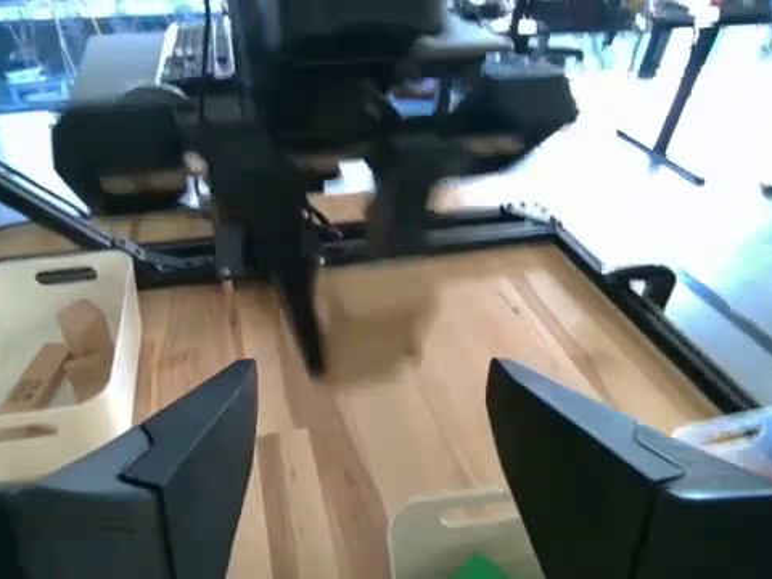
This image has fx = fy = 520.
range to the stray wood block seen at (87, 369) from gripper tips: 42.3 centimeters.
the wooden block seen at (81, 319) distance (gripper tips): 43.9 centimeters.
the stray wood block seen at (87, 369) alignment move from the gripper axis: Left: 22.7 centimeters; down: 17.2 centimeters.
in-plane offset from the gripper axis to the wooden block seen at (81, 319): Left: 24.0 centimeters; down: 13.7 centimeters.
